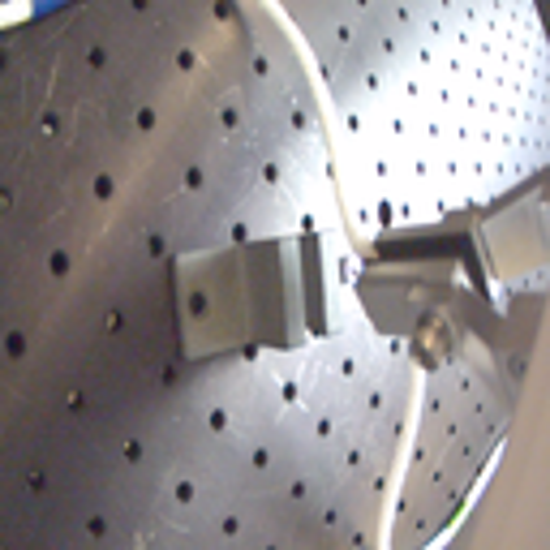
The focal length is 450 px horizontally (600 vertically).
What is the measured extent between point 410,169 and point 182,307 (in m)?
0.143

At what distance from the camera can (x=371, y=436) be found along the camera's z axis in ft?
0.715

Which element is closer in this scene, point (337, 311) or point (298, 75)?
point (337, 311)

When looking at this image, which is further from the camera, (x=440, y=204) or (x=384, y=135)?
(x=440, y=204)

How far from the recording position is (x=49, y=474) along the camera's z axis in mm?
130

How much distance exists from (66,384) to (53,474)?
2.3 cm

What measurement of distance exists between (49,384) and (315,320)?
9.6 centimetres

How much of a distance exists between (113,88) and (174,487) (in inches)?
4.31

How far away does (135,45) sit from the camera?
0.486 ft

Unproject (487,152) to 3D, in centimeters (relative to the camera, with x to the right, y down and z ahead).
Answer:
(14.9, -6.7, 29.5)

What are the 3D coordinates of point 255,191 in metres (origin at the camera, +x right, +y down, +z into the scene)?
(-0.009, -0.026, 0.178)

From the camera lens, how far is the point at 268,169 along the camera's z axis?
188 mm

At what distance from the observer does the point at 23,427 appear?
125mm

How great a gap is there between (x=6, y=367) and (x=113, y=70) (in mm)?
83

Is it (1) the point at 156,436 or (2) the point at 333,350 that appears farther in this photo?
(2) the point at 333,350

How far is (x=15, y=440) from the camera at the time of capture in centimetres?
12.4

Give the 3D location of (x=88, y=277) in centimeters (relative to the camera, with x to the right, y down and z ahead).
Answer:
(-6.3, 0.0, 13.9)

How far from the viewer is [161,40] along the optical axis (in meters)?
0.154

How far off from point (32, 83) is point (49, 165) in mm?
21

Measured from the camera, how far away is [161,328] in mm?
155

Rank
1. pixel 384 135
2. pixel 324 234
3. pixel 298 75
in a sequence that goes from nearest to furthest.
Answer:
pixel 324 234 → pixel 298 75 → pixel 384 135

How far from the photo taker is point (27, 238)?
0.418 feet

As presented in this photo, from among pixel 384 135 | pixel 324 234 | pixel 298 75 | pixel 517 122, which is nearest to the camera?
pixel 324 234
